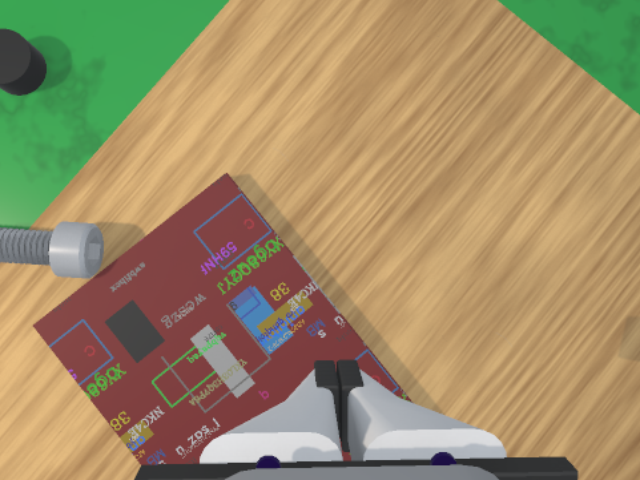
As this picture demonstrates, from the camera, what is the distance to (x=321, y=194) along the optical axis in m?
0.299

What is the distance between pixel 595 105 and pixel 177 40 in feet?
0.844

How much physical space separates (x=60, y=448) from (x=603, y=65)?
39.6cm

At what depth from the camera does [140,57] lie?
29.9 cm

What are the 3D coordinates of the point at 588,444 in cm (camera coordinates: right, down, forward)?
(15.7, 12.0, 29.8)

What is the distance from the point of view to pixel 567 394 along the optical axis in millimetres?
299

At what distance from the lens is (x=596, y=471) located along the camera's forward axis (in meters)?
0.297

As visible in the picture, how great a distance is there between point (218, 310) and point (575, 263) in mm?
212

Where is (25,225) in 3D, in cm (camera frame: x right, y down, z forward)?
(-17.4, -0.9, 28.8)

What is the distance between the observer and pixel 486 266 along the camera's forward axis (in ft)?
0.989

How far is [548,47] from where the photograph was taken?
313mm

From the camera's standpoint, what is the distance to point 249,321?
0.913ft

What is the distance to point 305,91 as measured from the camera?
303 millimetres
